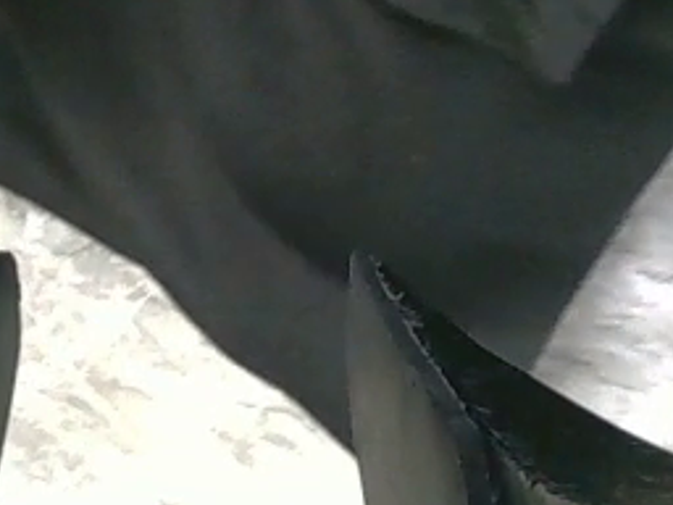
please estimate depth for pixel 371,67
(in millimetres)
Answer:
~154 mm
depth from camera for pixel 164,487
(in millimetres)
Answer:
~265 mm
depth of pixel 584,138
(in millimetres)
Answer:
~154 mm
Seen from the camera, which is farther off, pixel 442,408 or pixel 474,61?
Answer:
Pixel 474,61
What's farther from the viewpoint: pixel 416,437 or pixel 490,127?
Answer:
Pixel 490,127
